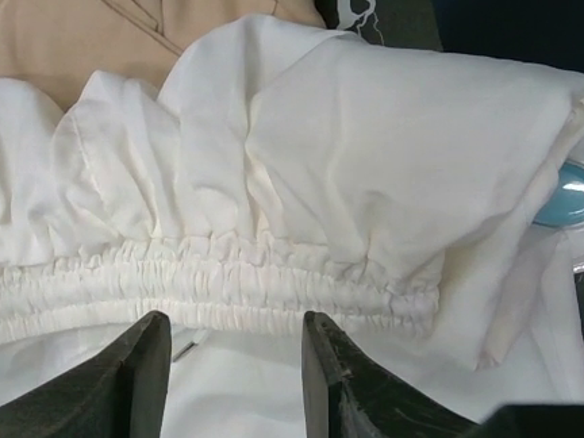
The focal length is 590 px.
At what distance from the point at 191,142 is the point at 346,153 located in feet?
0.248

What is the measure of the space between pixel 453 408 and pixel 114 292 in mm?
169

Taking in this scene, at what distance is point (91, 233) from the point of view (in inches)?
10.50

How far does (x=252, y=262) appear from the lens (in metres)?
0.222

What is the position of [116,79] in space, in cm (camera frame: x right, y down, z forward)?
(-8.4, -6.7, 28.0)

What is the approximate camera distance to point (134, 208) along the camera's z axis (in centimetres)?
25.7

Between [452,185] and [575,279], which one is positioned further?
[575,279]

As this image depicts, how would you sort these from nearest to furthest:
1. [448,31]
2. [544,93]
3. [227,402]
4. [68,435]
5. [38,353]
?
[68,435]
[544,93]
[448,31]
[227,402]
[38,353]

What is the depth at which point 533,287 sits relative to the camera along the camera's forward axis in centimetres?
25.4

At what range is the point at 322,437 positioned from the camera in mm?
101

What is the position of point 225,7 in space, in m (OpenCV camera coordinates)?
(-0.034, -0.105, 0.297)

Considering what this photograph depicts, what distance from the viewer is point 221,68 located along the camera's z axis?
25.1 centimetres

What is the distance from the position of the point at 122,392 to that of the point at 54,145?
0.217 metres

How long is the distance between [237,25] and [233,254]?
103 mm

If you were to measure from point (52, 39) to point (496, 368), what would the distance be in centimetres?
28.6

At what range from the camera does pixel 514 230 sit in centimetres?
18.5

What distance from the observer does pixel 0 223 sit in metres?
0.302

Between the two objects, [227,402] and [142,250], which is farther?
[227,402]

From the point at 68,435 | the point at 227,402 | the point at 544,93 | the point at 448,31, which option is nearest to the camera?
the point at 68,435

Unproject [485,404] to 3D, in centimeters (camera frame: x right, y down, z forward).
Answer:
(9.0, 8.6, 27.0)

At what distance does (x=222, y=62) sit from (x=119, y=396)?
7.35 inches

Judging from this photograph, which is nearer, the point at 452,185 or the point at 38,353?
the point at 452,185

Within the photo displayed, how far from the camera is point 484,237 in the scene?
0.188 meters
